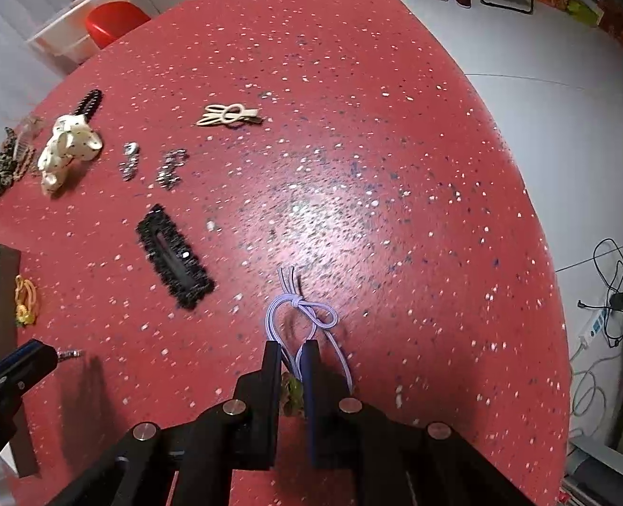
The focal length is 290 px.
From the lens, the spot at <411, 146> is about 17.6 cm away.
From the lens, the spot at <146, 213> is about 19.3 cm away.
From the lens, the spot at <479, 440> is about 12.8 cm away.
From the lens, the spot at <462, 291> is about 15.1 cm away.
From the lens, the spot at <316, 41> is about 21.1 cm away.
